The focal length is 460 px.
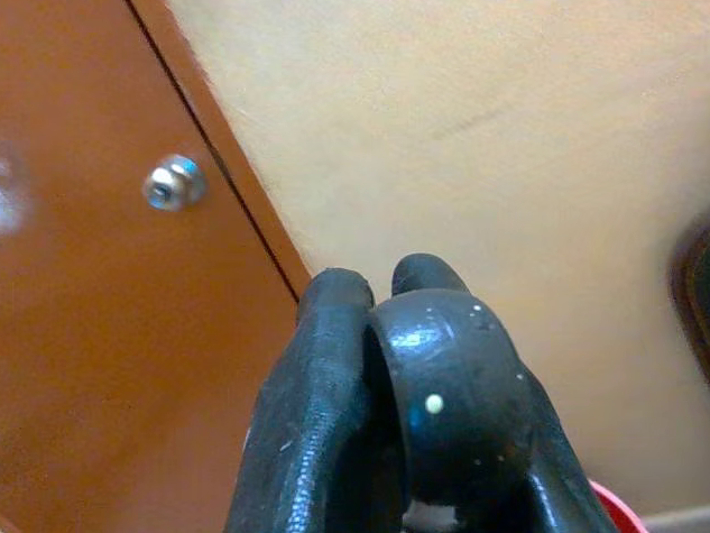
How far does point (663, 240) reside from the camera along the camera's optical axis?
52.9 cm

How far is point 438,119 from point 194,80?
10.11 inches

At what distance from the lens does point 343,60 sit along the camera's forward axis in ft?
1.484

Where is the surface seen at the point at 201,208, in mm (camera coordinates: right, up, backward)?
(-183, 70, -540)

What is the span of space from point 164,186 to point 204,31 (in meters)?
0.162

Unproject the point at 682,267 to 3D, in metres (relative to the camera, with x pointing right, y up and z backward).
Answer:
(0.392, -0.001, -0.543)

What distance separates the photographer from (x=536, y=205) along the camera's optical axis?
1.696 ft

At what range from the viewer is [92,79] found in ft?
1.541

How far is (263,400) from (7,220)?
64.8 centimetres

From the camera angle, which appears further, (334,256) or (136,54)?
(334,256)

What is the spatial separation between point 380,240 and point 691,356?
449 mm

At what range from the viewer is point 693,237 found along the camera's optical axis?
0.525 metres

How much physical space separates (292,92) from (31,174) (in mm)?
322

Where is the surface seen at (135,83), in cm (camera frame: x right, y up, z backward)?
(-23.1, 19.2, -47.2)

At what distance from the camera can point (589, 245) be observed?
0.537 metres

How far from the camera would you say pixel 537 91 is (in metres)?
0.457

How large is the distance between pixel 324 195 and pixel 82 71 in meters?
0.282

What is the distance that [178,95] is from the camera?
476 mm

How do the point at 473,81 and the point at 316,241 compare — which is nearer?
the point at 473,81

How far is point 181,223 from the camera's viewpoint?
0.551 m
